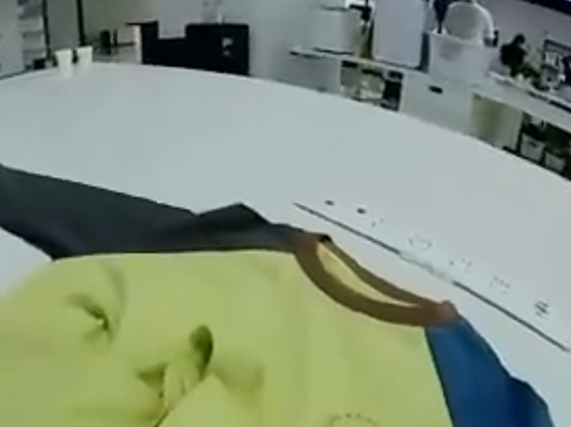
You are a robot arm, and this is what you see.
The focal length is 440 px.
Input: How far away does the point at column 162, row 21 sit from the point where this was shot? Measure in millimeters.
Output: Its depth is about 3079 mm.
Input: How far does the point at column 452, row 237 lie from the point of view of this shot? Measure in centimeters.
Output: The depth is 43.0 cm.
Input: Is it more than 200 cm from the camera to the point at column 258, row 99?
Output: No.
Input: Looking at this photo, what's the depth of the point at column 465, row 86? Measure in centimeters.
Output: About 205.2 cm.
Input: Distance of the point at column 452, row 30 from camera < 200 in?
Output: Yes.
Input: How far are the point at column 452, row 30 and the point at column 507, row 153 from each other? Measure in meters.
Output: Close to 3.922 m.
